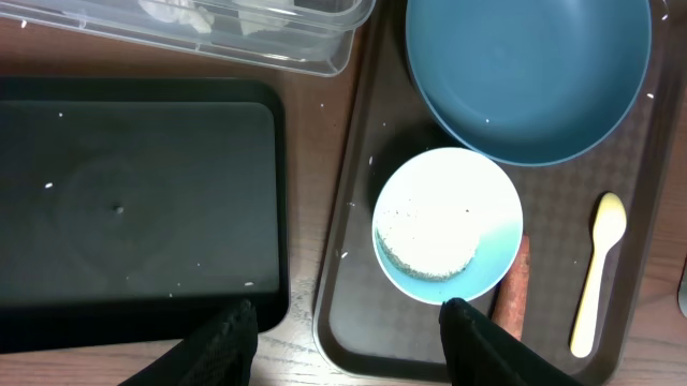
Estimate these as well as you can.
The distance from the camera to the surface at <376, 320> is 30.8 centimeters.
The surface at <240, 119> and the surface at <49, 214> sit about 16.4 centimeters from each other.
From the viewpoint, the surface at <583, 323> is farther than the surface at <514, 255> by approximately 6.2 centimeters.
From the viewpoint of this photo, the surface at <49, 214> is 26.7 centimeters away.
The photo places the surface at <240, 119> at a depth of 28.1 centimeters.
